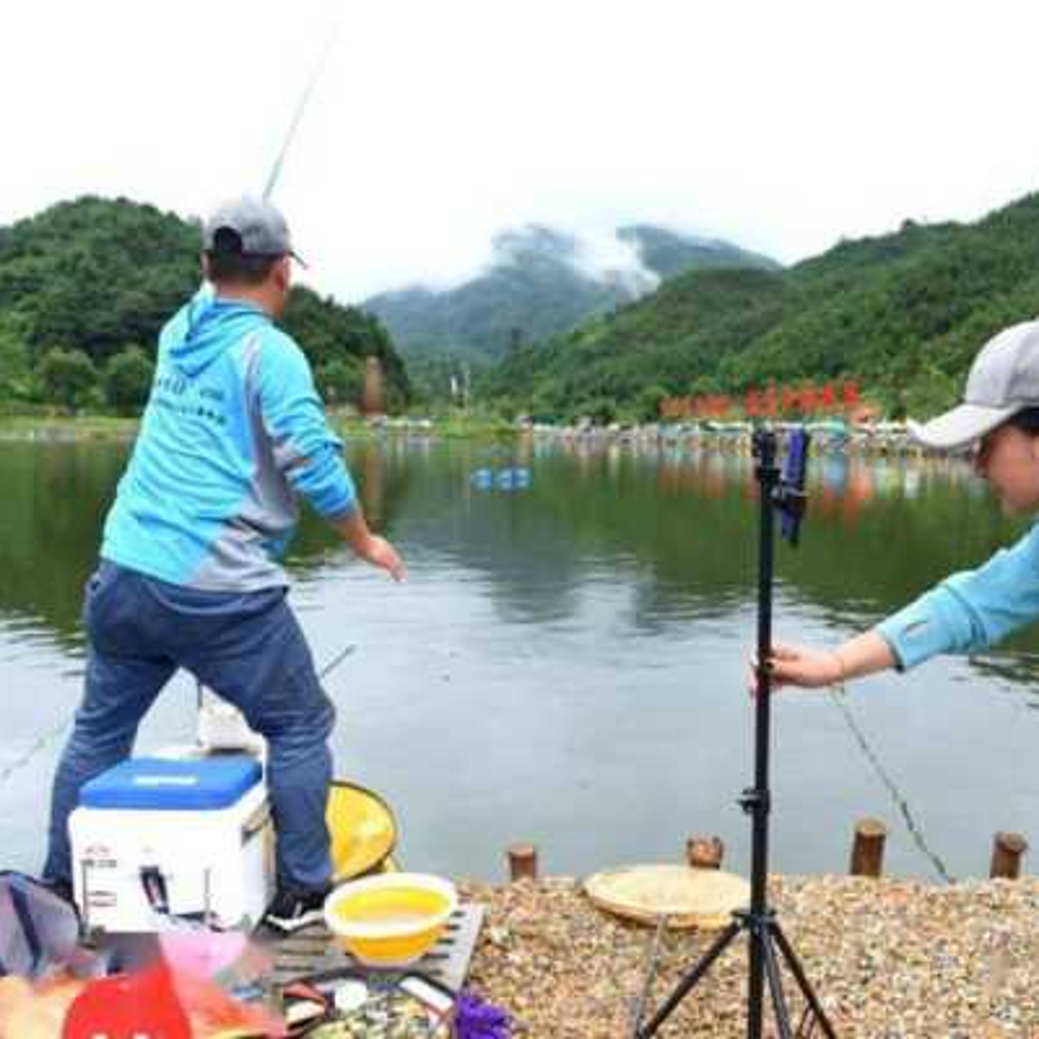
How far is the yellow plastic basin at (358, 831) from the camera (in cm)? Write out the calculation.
Opposite edges: (342, 779), (342, 883)
Real size ≈ 33.3 cm
Size in pixels = 883 - 779 = 104 px
Focal length ≈ 1110 px
Depth = focal length × real size / size in pixels = 1110 × 33.3 / 104 = 355.4 cm
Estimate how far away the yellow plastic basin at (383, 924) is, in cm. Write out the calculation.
Opposite edges: (323, 909), (456, 908)
Real size ≈ 34.1 cm
Size in pixels = √((456 - 323)² + (909 - 908)²) = 133 px
Depth = focal length × real size / size in pixels = 1110 × 34.1 / 133 = 284.6 cm
